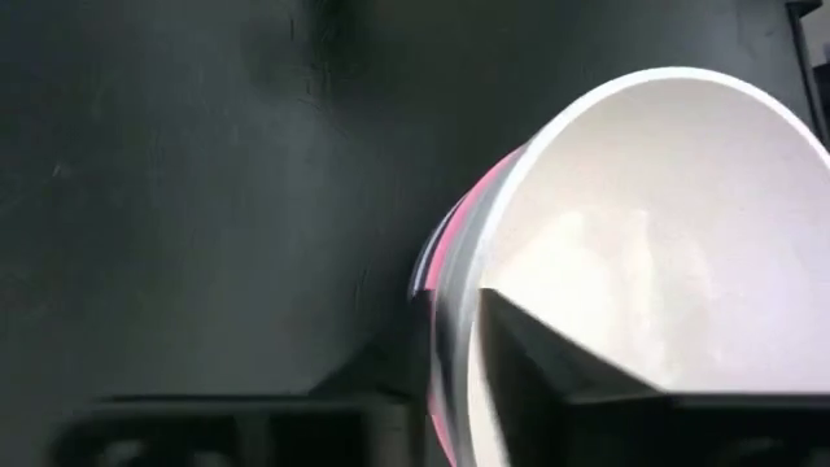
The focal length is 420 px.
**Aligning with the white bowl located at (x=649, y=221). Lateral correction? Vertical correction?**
0.082 metres to the right and 0.004 metres up

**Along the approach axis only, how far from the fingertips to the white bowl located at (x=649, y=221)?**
approximately 0.063 metres

